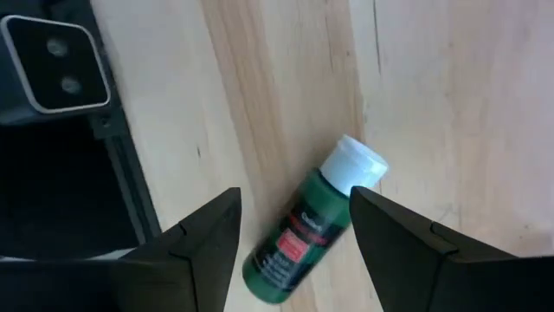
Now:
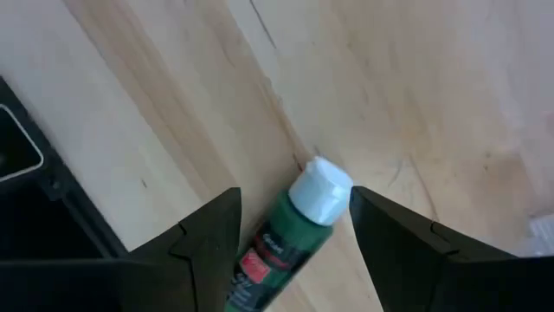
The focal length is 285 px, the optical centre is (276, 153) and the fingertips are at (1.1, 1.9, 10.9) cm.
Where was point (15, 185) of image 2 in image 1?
[72, 114]
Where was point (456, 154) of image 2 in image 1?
[500, 218]
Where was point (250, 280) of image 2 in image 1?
[288, 259]
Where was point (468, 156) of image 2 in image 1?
[509, 224]
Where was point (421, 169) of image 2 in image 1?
[465, 220]
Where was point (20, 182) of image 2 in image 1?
[77, 113]
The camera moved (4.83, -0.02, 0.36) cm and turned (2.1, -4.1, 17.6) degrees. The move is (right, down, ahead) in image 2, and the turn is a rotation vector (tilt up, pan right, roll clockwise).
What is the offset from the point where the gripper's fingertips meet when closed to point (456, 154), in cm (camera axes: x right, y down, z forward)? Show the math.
Same point in image 1: (500, 218)
Lens distortion: small
With the camera's turn undone = (500, 218) rotated by (-2.1, 4.1, -17.6) degrees = (548, 154)
Shift in x = 548 - 456 = 92 px
Pixels from centre = 548 - 276 = 272 px
Depth = (focal length × move right - pixels from centre × move ahead) / shift = (285 × 4.83 - 272 × 0.36) / 92 = (1376.55 - 97.92) / 92 = 1278.63 / 92 = 13.9 cm
Right of the camera = (x - centre x) × depth / focal length = (456 - 276) × 13.9 / 285 = 8.8 cm
Down from the camera = (y - centre y) × depth / focal length = (154 - 153) × 13.9 / 285 = 0.0 cm
From the fingertips = (right, down, depth) - fingertips = (8.8, 0.0, 13.9) - (1.1, 1.9, 10.9) = (7.7, -1.9, 3.0) cm
Would closing now pinch that exact spot? no
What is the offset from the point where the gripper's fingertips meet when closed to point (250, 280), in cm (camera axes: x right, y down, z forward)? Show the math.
Same point in image 1: (288, 259)
Lens distortion: small
With the camera's turn undone = (288, 259) rotated by (-2.1, 4.1, -17.6) degrees = (342, 260)
Shift in x = 342 - 250 = 92 px
Pixels from centre = 342 - 276 = 66 px
Depth = (focal length × move right - pixels from centre × move ahead) / shift = (285 × 4.83 - 66 × 0.36) / 92 = (1376.55 - 23.76) / 92 = 1352.79 / 92 = 14.7 cm
Right of the camera = (x - centre x) × depth / focal length = (250 - 276) × 14.7 / 285 = -1.3 cm
Down from the camera = (y - centre y) × depth / focal length = (280 - 153) × 14.7 / 285 = 6.6 cm
From the fingertips = (right, down, depth) - fingertips = (-1.3, 6.6, 14.7) - (1.1, 1.9, 10.9) = (-2.4, 4.7, 3.8) cm
Would closing now pinch that exact spot? no
